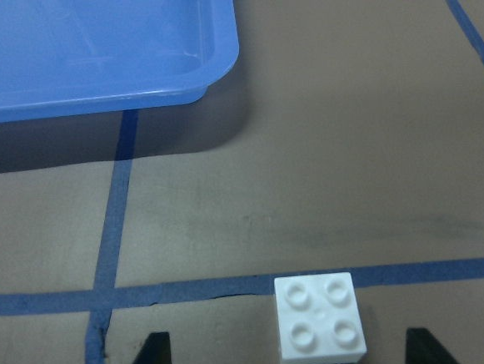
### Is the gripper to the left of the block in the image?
Yes

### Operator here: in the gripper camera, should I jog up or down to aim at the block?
Up

